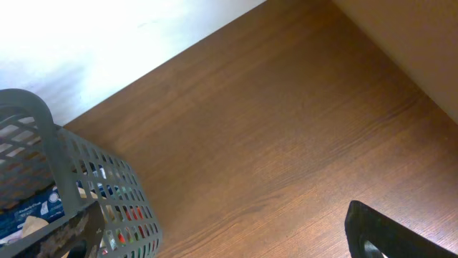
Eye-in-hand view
- Relative to where the hand is now, is the basket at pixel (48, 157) left or right?
= left
- So how far away from us is the basket in this picture, in cm? Leave out the unit.
= 24.8
